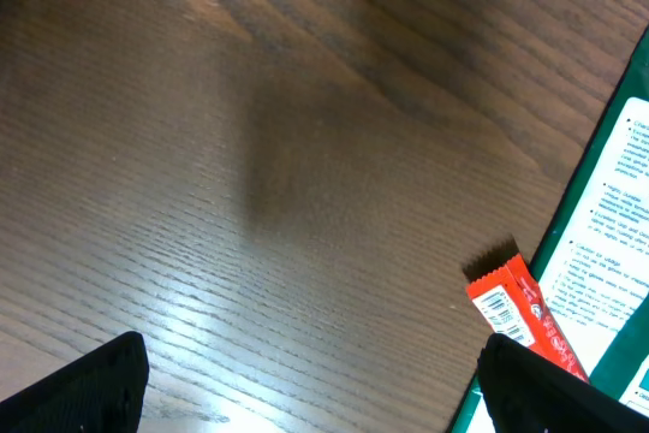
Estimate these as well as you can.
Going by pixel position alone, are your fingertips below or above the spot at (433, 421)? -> above
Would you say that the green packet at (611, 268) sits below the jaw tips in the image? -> no
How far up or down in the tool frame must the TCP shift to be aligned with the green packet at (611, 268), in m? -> down 0.038
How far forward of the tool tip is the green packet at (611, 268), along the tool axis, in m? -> 0.095
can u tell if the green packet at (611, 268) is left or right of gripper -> right
